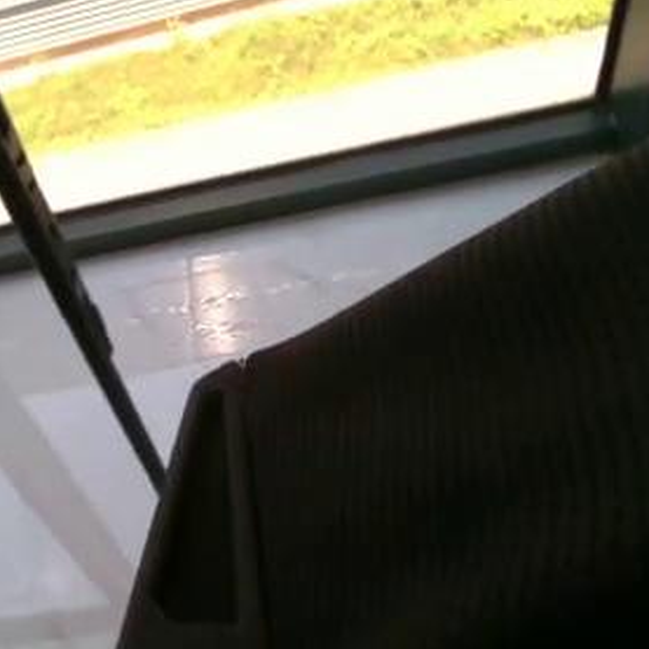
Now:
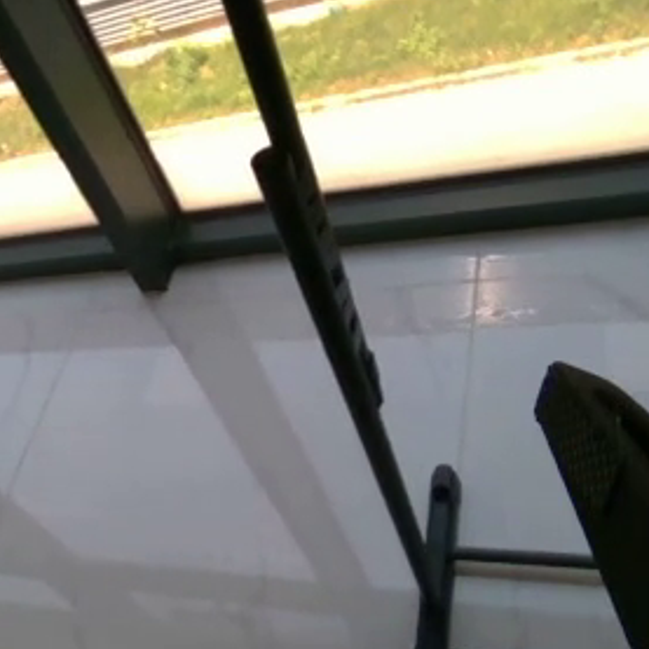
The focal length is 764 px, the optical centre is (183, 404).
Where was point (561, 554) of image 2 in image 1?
hidden
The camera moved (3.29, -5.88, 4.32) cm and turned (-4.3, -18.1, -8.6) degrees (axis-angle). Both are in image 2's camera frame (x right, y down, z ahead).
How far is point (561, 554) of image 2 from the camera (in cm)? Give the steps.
In image 1: hidden, so can't triangulate
Depth ≈ 88.2 cm
